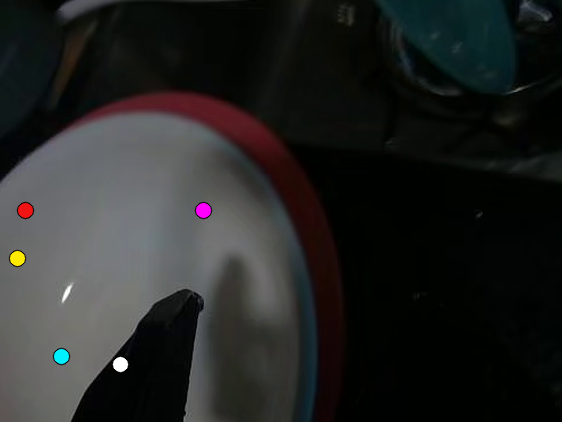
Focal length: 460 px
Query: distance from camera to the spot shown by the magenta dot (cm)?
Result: The spot shown by the magenta dot sits 15.8 centimeters from the camera.
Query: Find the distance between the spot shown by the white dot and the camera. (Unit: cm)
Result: The depth at the spot shown by the white dot is 7.6 centimeters.
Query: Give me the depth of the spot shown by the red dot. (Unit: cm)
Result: The depth of the spot shown by the red dot is 17.3 centimeters.
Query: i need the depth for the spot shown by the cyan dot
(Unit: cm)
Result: Relative to the camera, the spot shown by the cyan dot sits at a depth of 17.5 centimeters.
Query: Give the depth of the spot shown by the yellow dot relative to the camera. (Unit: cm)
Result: The spot shown by the yellow dot is at a depth of 17.7 centimeters.
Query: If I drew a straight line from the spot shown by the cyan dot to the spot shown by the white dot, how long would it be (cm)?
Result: The distance separating the spot shown by the cyan dot and the spot shown by the white dot is roughly 11.9 centimeters.
